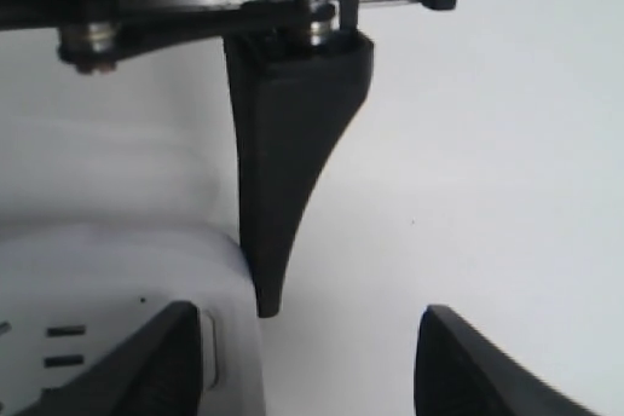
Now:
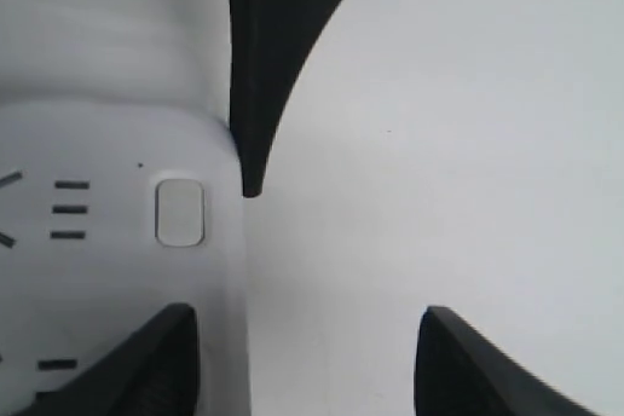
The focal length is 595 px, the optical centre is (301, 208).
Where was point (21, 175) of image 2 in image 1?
[8, 326]
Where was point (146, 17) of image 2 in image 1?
[147, 118]
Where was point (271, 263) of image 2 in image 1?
[295, 380]
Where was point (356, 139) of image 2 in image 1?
[377, 229]
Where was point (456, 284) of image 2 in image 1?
hidden
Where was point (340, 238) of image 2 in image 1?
[369, 345]
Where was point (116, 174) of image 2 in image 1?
[116, 311]
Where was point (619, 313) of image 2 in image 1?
out of view
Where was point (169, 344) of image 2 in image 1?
on the gripper
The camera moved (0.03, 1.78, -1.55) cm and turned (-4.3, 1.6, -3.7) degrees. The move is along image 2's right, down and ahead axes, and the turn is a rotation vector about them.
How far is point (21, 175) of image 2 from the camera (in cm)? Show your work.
Match in image 1: (8, 326)
Lens distortion: small
Corrected for the turn = (8, 326) rotated by (4.3, -1.6, 3.7) degrees = (-15, 262)
Shift in y = 262 - 175 = 87 px
Pixels from centre = 262 - 208 = 54 px
Depth = (focal length * move down - pixels from centre * move ahead) / shift = (595 * 1.78 - 54 * (-1.55)) / 87 = (1059.1 - (-83.7)) / 87 = 1142.8 / 87 = 13.1 cm
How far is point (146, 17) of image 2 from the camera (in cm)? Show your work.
Match in image 1: (147, 118)
Lens distortion: small
Corrected for the turn = (147, 118) rotated by (4.3, -1.6, 3.7) degrees = (134, 60)
Shift in y = 60 - 17 = 43 px
Pixels from centre = 60 - 208 = -148 px
Depth = (focal length * move down - pixels from centre * move ahead) / shift = (595 * 1.78 - (-148) * (-1.55)) / 43 = (1059.1 - 229.4) / 43 = 829.7 / 43 = 19.3 cm
